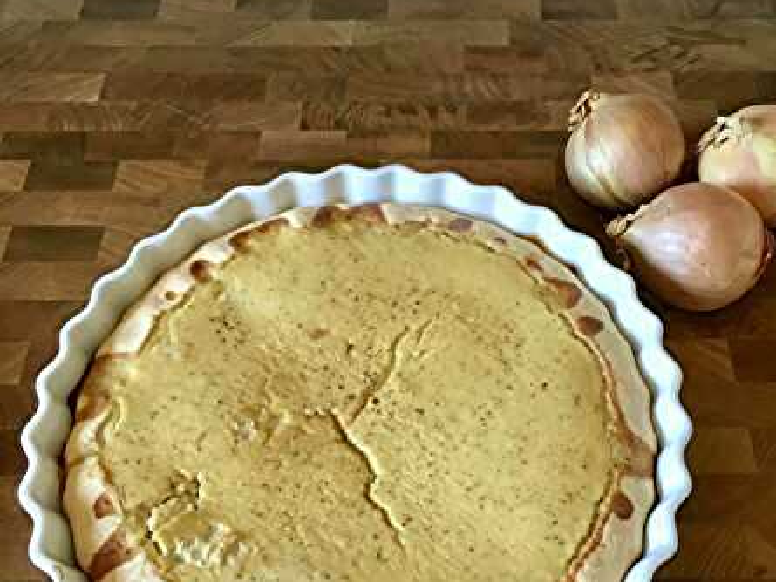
<question>how wide the brown onion at 696,246 is?</question>
<answer>Approximately 5.9 cm.</answer>
<question>Depth estimate for the brown onion at 696,246, please.</question>
<answer>Approximately 68.3 cm.</answer>
<question>From this vantage point, how far off is the white ceramic dish?</question>
<answer>Approximately 71.7 cm.</answer>
<question>Range to the tart?</question>
<answer>Approximately 62.8 cm.</answer>
